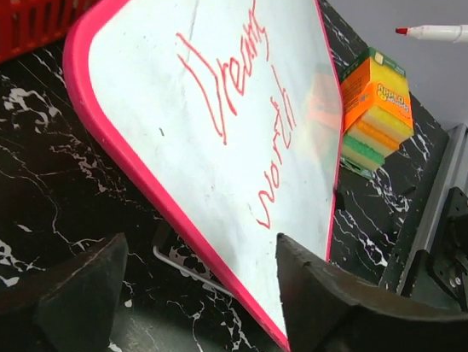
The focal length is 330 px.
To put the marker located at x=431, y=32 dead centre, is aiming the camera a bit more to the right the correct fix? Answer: yes
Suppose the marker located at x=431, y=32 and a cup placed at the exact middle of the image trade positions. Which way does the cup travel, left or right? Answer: right
